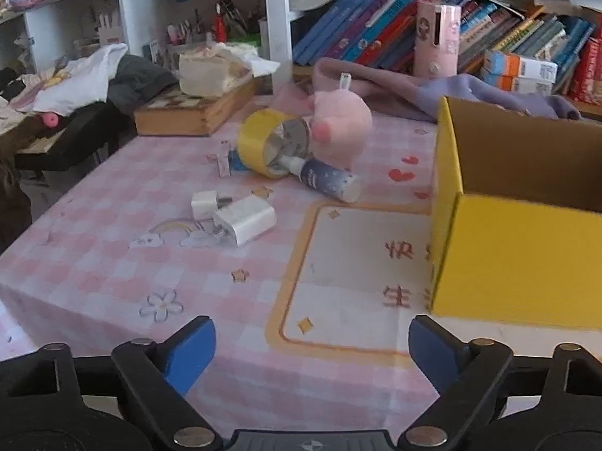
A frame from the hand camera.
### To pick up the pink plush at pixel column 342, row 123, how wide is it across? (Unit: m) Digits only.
0.068

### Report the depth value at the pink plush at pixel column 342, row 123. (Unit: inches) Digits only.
16.8

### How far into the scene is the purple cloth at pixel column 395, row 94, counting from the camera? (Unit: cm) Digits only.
64.7

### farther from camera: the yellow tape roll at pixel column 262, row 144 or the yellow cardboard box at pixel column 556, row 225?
yellow tape roll

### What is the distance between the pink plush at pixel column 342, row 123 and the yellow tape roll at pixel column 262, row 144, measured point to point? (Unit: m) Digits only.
0.093

